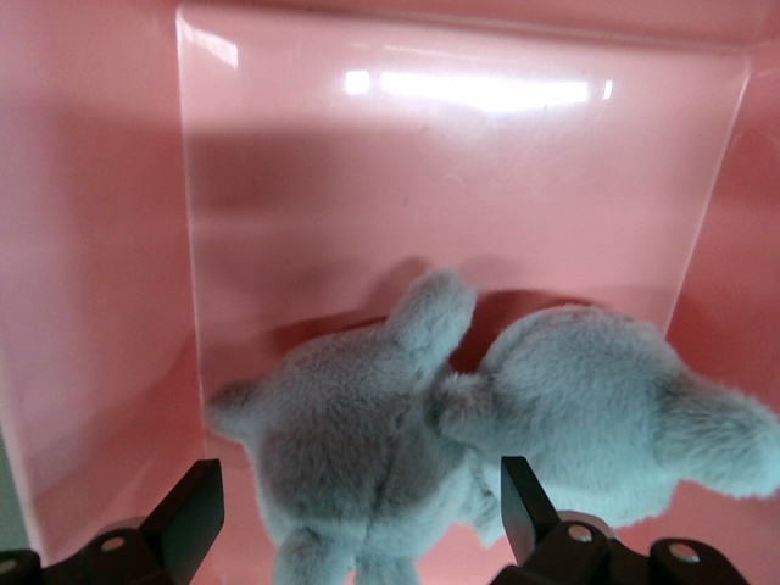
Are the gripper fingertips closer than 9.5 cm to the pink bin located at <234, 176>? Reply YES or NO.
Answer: NO
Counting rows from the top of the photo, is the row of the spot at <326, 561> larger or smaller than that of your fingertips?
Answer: larger
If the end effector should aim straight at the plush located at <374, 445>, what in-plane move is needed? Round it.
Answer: 0 cm right, then 1 cm up
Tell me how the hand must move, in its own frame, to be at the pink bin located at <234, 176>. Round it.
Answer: 5 cm left, then 10 cm up, then 4 cm forward
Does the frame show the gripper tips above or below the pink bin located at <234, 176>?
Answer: below
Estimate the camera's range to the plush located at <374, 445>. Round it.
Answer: 16 cm
